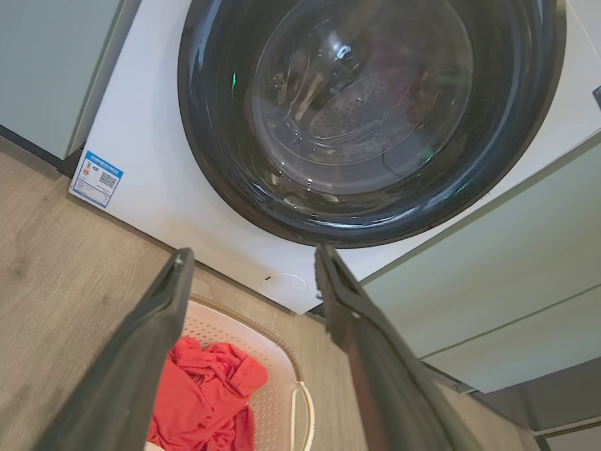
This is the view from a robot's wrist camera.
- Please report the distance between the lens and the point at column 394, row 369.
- approx. 0.067 meters
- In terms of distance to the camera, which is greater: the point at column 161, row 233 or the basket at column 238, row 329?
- the point at column 161, row 233
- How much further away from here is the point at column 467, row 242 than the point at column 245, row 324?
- approx. 0.131 meters
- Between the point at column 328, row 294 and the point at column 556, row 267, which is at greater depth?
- the point at column 556, row 267
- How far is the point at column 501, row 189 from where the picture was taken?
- approx. 0.541 meters
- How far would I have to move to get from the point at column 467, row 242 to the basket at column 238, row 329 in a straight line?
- approx. 0.466 meters
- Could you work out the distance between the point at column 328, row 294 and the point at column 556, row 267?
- approx. 0.830 meters
